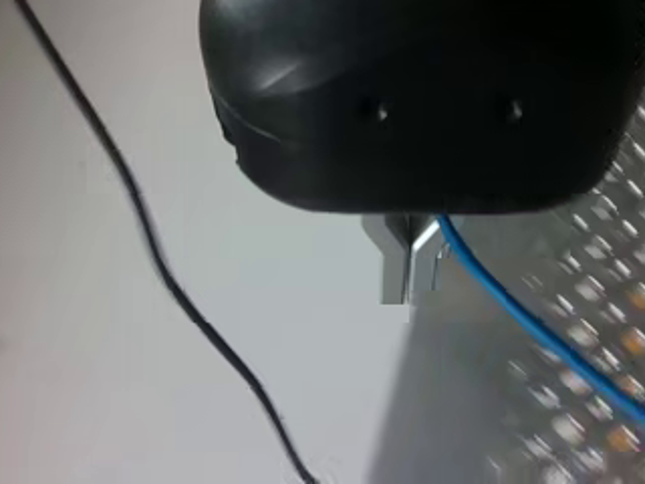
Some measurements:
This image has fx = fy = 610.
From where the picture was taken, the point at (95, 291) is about 13.2 inches away.
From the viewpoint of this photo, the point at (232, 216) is 12.9 inches away.
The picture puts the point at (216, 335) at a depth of 11.8 inches.
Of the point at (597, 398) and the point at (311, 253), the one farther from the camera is the point at (311, 253).
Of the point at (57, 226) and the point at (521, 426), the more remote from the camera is the point at (57, 226).
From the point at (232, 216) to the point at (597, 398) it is 7.7 inches.
